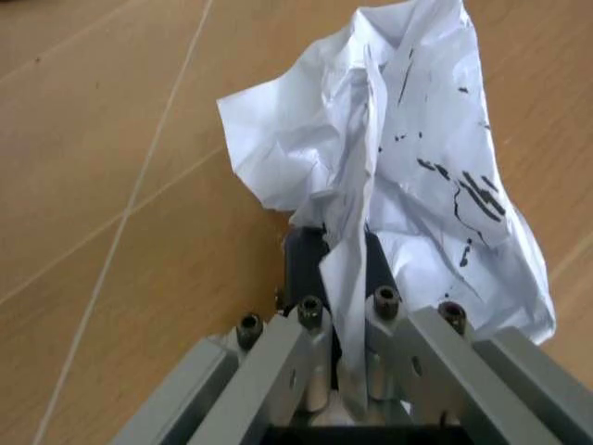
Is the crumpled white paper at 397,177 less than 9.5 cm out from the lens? no
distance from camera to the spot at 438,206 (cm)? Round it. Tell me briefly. Relative to the camera, the spot at 438,206 sits at a depth of 13 cm.
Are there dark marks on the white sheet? Yes, there are dark marks on the white sheet.
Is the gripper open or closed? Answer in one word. Closed
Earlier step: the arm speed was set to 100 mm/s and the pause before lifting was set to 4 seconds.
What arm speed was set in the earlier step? 100 mm/s
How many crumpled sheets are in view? There is one crumpled sheet.
